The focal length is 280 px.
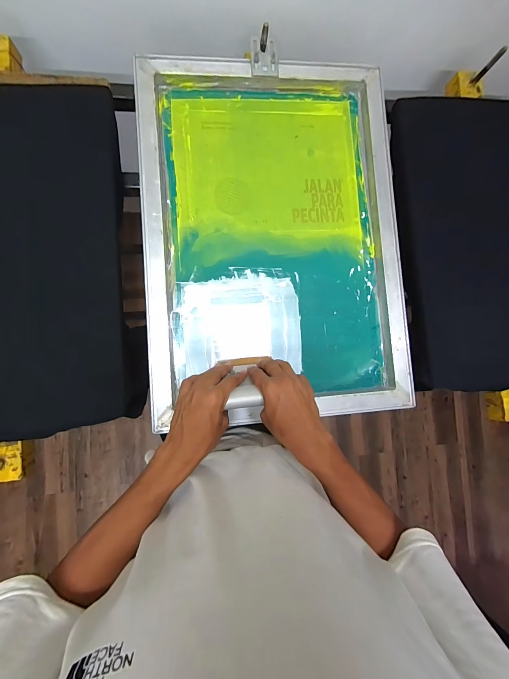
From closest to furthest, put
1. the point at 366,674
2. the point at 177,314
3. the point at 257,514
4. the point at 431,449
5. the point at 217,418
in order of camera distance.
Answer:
the point at 366,674, the point at 257,514, the point at 217,418, the point at 177,314, the point at 431,449

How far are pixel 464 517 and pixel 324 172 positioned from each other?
1888 mm

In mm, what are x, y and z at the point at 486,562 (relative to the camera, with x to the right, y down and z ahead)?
(1252, 1201, 1526)

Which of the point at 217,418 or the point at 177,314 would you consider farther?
the point at 177,314

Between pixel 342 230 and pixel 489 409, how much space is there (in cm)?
51.8

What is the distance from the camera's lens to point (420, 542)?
1.029 ft

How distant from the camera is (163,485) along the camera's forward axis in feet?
1.104

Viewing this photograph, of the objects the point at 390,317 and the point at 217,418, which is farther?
the point at 390,317

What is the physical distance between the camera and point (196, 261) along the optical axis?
1.701 ft

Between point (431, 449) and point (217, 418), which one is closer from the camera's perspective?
point (217, 418)

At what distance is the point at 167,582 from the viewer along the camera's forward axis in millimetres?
214

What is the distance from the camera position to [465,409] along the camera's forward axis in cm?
150.6

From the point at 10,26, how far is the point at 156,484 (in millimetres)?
932

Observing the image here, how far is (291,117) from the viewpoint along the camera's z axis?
1.823 feet

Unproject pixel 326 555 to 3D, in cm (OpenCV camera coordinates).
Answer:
(6.5, 19.2, 25.3)

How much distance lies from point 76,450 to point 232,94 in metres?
1.405

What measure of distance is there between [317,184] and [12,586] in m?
0.700

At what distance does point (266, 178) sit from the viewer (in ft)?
1.775

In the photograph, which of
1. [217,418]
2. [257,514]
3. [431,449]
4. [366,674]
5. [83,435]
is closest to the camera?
[366,674]

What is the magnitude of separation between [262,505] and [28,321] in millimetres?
483

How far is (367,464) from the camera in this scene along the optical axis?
4.660 ft

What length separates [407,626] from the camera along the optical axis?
20.8cm

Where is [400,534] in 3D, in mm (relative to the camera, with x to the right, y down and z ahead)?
(174, 234, 339)
